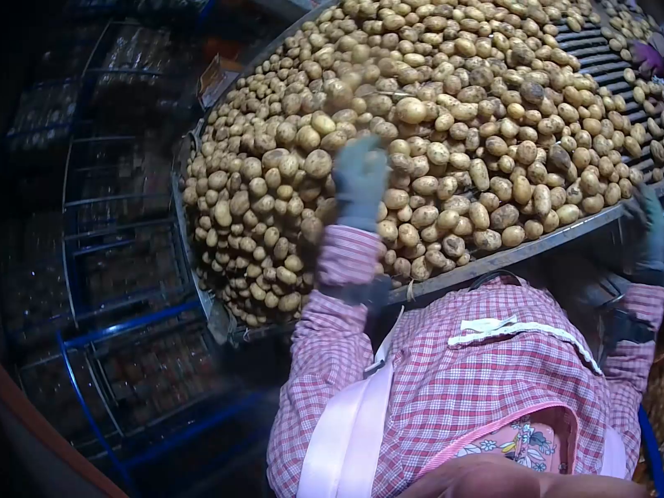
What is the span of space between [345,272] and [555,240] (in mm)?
442

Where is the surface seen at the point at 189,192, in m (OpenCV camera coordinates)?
(-0.409, -0.165, 0.637)

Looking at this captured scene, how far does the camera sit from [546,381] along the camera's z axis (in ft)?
0.452

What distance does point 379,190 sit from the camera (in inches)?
15.87

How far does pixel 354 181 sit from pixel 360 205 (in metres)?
0.040

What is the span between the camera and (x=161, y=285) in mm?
4107

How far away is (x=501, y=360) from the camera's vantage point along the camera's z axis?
159mm

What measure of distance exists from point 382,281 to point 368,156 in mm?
207

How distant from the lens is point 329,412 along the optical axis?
0.616 ft

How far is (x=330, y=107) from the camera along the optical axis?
53.9 centimetres

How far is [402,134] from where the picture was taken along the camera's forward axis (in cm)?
50.2

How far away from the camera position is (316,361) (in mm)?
298

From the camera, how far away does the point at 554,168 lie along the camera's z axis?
0.364 meters

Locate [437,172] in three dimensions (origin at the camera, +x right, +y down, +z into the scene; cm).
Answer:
(22.6, -17.1, 50.8)

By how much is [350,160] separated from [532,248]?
0.405 m

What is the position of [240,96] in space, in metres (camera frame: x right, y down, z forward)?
(-0.354, -0.572, 0.790)

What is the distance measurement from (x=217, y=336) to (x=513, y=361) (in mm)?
1195
